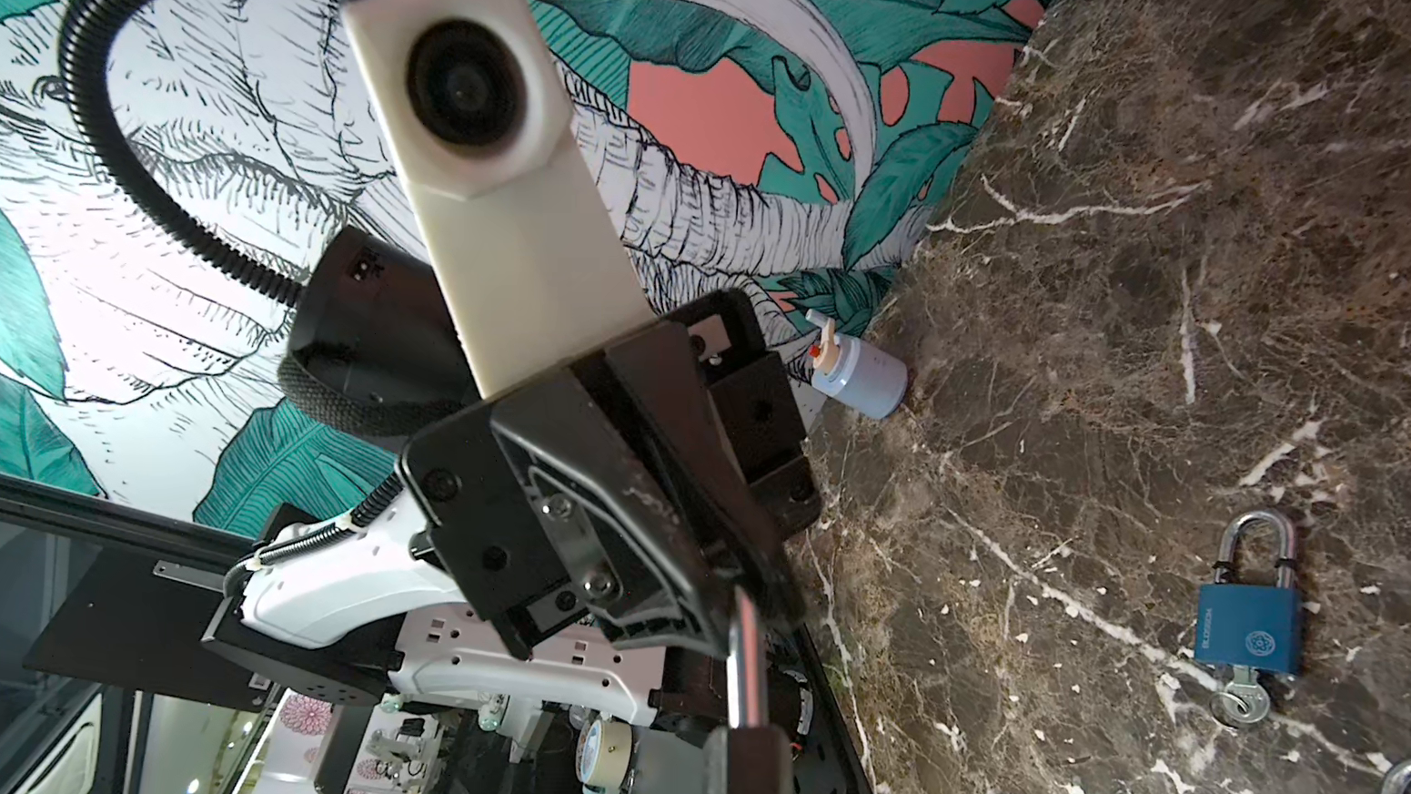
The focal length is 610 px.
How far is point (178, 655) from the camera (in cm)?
73.2
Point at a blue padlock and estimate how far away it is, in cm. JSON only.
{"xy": [1247, 618], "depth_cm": 27.2}
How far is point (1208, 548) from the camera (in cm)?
30.8
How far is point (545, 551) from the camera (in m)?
0.161
